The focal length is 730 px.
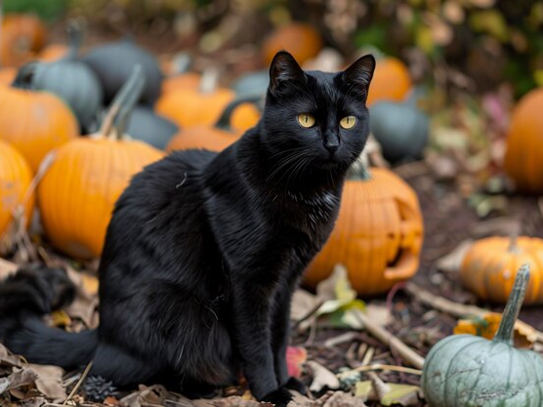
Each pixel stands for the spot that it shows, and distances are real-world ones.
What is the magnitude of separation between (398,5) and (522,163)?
1.85m

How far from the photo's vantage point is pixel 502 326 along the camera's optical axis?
2.49 m

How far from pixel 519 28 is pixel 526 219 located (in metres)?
2.18

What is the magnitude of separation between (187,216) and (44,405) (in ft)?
2.51

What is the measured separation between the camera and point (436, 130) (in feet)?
19.6

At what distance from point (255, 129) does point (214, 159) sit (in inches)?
7.6

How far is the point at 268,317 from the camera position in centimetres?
249

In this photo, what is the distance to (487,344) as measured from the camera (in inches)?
98.4

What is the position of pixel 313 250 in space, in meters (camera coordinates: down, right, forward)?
(0.16, 0.14, 2.52)

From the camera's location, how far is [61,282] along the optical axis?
118 inches

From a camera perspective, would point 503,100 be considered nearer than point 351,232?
No

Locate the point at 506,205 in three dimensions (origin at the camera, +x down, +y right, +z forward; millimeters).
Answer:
(13, 1591, 4954)

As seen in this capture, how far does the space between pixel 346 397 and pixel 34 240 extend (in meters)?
2.01

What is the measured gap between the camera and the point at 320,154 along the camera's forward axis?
2.30 metres

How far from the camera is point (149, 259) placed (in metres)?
2.51

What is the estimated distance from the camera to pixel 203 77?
5.41 metres

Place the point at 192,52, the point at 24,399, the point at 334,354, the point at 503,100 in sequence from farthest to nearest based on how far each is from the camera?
1. the point at 192,52
2. the point at 503,100
3. the point at 334,354
4. the point at 24,399

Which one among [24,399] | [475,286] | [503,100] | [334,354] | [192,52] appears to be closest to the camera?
[24,399]

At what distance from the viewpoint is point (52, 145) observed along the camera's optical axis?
13.1 feet

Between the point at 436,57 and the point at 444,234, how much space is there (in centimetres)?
209

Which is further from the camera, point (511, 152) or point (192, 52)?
point (192, 52)

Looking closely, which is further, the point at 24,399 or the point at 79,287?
the point at 79,287

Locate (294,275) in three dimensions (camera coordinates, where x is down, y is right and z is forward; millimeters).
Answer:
(256, 81, 2591)
